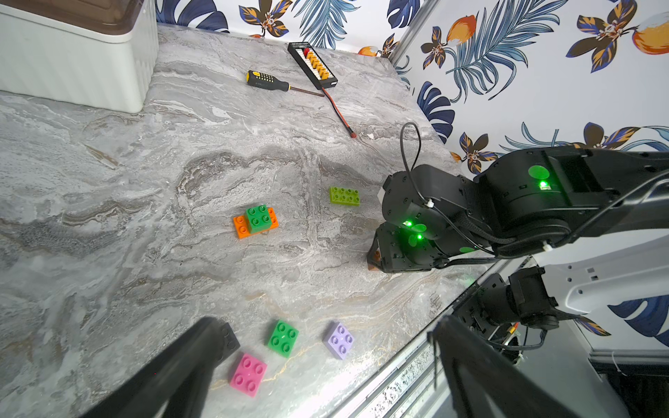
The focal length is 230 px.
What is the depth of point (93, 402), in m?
0.23
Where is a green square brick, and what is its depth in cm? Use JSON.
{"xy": [284, 335], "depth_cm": 30.7}
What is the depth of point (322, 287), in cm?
37.7
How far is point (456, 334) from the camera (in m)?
0.09
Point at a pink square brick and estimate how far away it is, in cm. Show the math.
Location: (252, 369)
Edge pixels: (236, 369), (261, 381)
Size in pixels = √((261 − 236)² + (381 − 369)²) = 28 px
Real size ≈ 3.2 cm
Depth = focal length × real size ÷ size in pixels = 230 × 3.2 ÷ 28 = 26.3 cm
